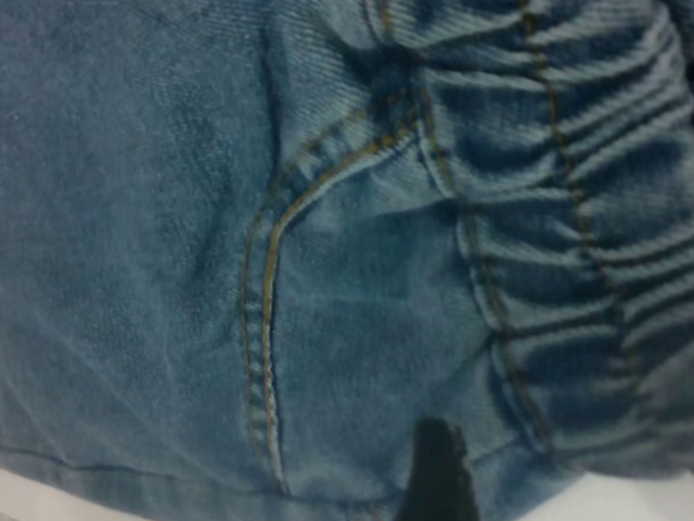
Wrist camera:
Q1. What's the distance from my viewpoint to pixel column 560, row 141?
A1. Approximately 11.4cm

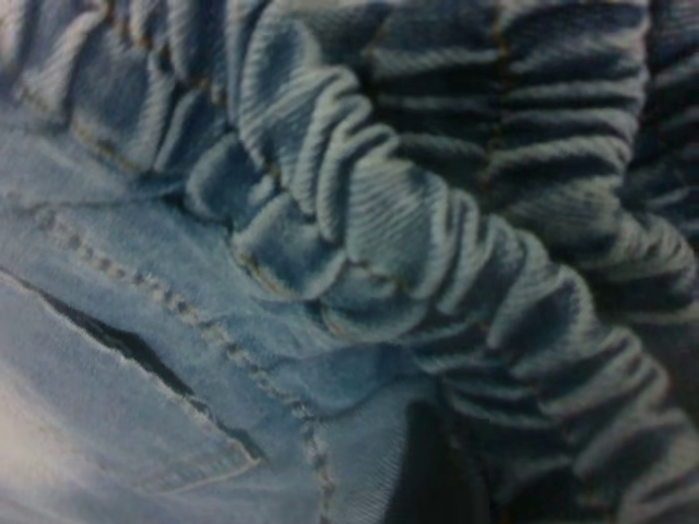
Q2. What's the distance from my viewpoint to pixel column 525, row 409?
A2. Approximately 10.3cm

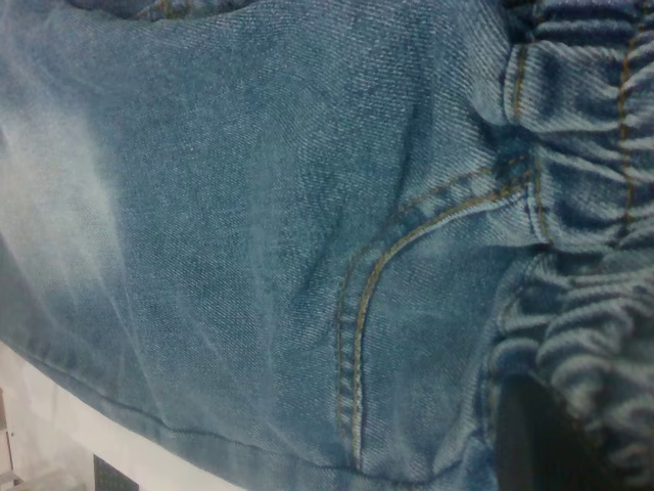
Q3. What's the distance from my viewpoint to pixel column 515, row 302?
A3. Approximately 14.8cm

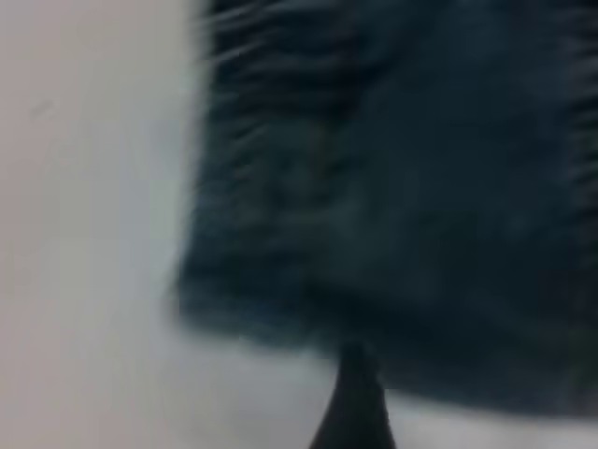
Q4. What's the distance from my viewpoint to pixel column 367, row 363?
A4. Approximately 11.5cm

